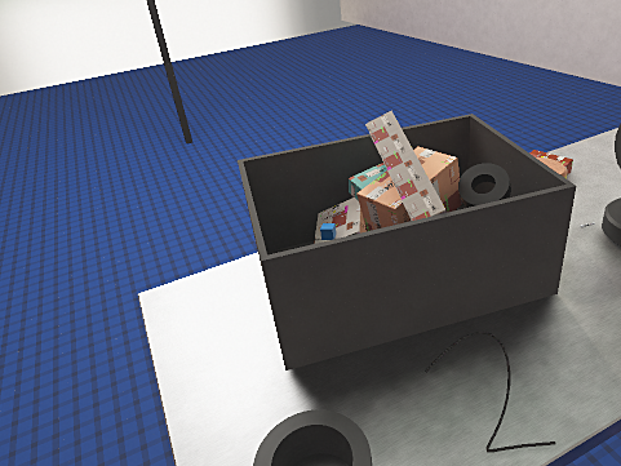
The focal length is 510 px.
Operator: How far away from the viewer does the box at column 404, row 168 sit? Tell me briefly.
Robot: 62.5cm.
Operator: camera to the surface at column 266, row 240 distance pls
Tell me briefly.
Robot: Close to 83.3cm.
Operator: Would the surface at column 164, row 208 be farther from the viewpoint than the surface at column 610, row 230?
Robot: Yes
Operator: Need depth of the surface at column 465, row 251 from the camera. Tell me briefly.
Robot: Close to 59.9cm.
